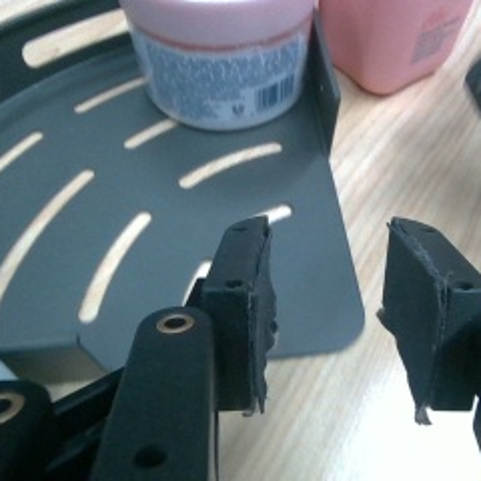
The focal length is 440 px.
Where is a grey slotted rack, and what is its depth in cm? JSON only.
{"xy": [31, 319], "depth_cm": 17.1}
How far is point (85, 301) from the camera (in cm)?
17.7
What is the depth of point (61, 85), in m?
0.243
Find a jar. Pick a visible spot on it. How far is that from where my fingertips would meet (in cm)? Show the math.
Where the fingertips would meet: pixel (325, 269), depth ≈ 11.4 cm
Jar: pixel (221, 49), depth ≈ 18.7 cm
Forward = object depth - fingertip depth = 18.7 - 11.4 = 7.3 cm
Right of the fingertips ≈ -3.9 cm
Down from the fingertips ≈ -9.0 cm
Distance = √(forward² + right² + down²) = √(7.3² + (-3.9)² + (-9.0)²) = 12.2 cm
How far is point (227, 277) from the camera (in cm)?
7.9
